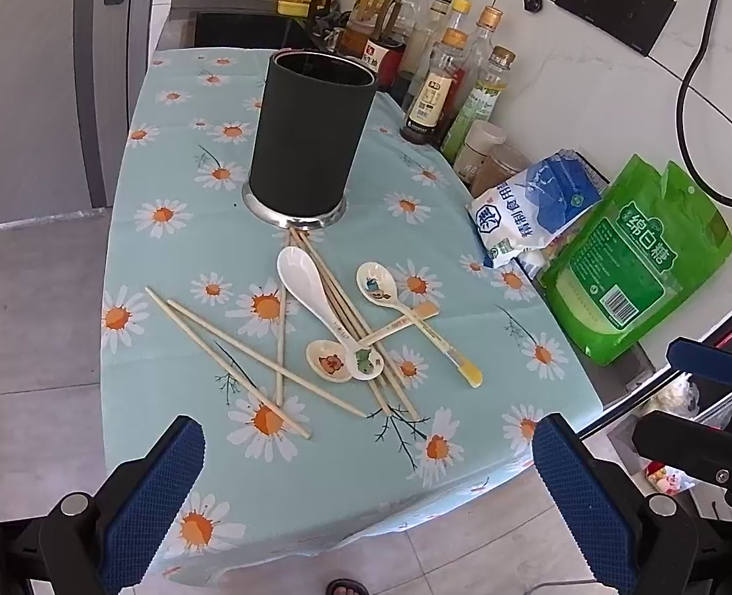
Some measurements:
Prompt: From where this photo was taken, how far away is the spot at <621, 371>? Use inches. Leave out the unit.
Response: 16.6

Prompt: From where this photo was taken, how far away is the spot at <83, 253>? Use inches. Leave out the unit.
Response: 52.8

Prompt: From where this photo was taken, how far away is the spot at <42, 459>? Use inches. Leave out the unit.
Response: 33.8

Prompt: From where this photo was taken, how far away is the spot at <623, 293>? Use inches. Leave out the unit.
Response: 15.2

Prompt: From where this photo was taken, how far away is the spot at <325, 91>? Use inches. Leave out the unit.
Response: 12.6

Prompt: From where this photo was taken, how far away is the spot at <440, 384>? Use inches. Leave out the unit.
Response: 13.9

